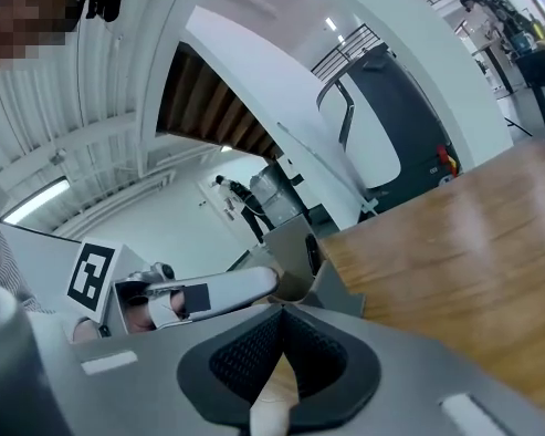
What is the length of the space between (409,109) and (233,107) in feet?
7.064

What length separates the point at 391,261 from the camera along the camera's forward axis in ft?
0.756

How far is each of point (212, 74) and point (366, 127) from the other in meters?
1.910

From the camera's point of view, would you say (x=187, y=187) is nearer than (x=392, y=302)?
No

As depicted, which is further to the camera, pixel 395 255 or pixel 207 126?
pixel 207 126

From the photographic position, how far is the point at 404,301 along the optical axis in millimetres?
160

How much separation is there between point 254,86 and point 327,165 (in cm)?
79.3

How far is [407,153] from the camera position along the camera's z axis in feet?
2.661

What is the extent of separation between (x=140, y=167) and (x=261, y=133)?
2.008 meters

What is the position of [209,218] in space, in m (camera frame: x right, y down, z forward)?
(-1.363, 0.012, 3.516)

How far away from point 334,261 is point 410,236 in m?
0.170

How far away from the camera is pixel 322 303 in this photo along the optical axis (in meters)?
0.152

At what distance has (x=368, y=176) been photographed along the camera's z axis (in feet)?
3.632

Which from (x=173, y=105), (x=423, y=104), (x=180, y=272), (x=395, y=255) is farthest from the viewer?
(x=180, y=272)

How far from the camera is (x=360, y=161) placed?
1082mm

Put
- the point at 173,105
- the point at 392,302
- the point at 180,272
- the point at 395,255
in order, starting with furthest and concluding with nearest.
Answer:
the point at 180,272 → the point at 173,105 → the point at 395,255 → the point at 392,302

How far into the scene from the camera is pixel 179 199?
3290 millimetres

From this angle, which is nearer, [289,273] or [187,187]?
[289,273]

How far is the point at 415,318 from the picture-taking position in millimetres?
131

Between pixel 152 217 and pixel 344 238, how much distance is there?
3.525 metres

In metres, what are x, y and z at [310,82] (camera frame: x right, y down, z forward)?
(0.580, -2.220, 2.246)

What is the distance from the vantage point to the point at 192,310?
0.355ft

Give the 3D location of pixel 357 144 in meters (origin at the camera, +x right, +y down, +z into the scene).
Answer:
(0.587, -0.516, 1.023)
